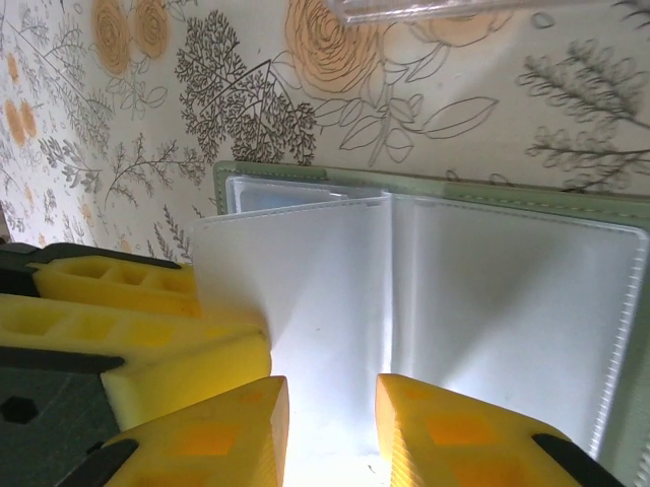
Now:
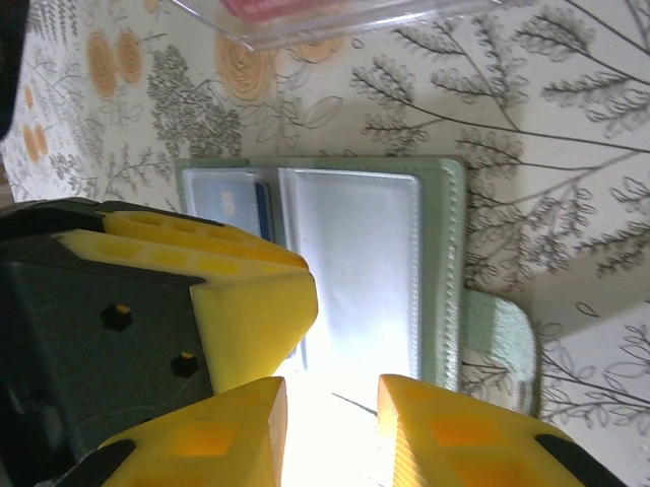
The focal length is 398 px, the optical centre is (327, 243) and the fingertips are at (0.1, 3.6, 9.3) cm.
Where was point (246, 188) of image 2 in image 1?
[324, 209]
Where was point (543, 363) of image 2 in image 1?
out of view
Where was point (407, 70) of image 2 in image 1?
[635, 66]
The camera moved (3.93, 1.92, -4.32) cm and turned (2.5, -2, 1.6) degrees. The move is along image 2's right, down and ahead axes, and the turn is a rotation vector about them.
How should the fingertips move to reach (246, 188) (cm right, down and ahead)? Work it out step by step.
Same point in image 1: (324, 209)
Lens distortion: small
Without the rotation = (324, 209) rotated by (-2.5, 2, -1.6) degrees = (337, 226)
Shift in x = 337 - 246 = 91 px
Pixels from centre = 337 - 327 = 10 px
Depth = (focal length * move right - pixels from centre * move ahead) / shift = (398 * 3.93 - 10 * (-4.32)) / 91 = (1564.14 - (-43.2)) / 91 = 1607.34 / 91 = 17.7 cm
Right of the camera = (x - centre x) * depth / focal length = (246 - 327) * 17.7 / 398 = -3.6 cm
Down from the camera = (y - centre y) * depth / focal length = (188 - 243) * 17.7 / 398 = -2.4 cm
Offset = (right, down, depth) - fingertips = (-3.6, -2.4, 17.7) - (0.1, 3.6, 9.3) = (-3.7, -6.0, 8.4) cm
If I closed now, would that point be between the fingertips? no
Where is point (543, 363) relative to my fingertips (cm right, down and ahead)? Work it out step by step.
Same point in image 1: out of view, so can't triangulate
Estimated depth: about 11.7 cm
Right of the camera = (x - centre x) * depth / focal length = (543 - 327) * 11.7 / 398 = 6.3 cm
Down from the camera = (y - centre y) * depth / focal length = (363 - 243) * 11.7 / 398 = 3.5 cm
Offset = (right, down, depth) - fingertips = (6.3, 3.5, 11.7) - (0.1, 3.6, 9.3) = (6.2, -0.1, 2.4) cm
If I closed now, would that point be between the fingertips? no
